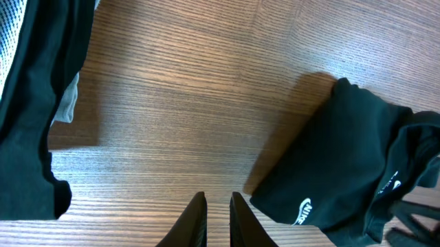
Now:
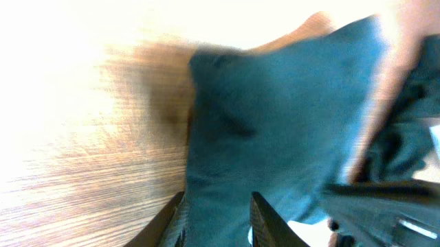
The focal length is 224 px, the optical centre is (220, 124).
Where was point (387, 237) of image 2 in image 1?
out of view
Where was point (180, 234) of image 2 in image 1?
on the gripper
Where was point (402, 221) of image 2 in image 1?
out of view
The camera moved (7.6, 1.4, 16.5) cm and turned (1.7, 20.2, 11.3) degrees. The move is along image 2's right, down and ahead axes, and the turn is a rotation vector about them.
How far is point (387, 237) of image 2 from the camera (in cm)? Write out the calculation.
In image 1: out of view, so can't triangulate
Depth ≈ 17.1 cm
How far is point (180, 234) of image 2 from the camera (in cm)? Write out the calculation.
In image 1: it moves with the camera, so can't triangulate
Depth ≈ 8.1 cm
